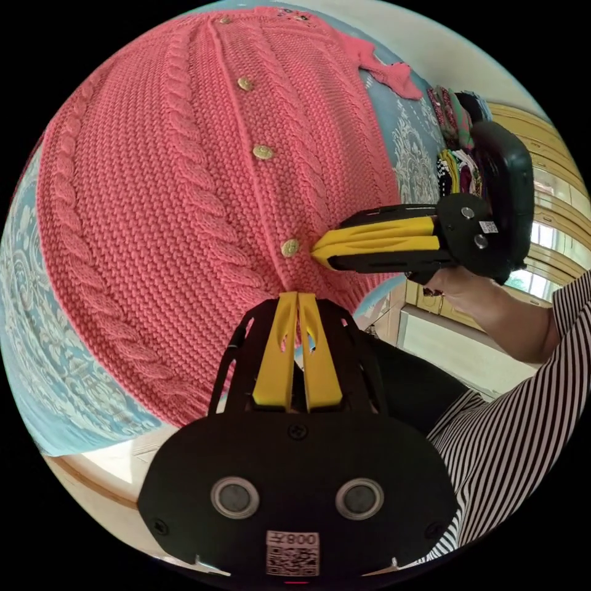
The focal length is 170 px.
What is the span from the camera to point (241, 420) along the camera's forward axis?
5.0 cm

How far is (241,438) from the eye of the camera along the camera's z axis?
44mm

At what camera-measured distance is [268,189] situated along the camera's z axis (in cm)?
10.4

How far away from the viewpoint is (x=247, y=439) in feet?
0.14

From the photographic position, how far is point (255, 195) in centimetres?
10.2

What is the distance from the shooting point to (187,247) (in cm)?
9.1

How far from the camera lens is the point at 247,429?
47 millimetres

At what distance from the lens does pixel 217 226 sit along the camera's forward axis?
0.10 metres

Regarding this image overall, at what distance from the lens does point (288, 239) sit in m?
0.12
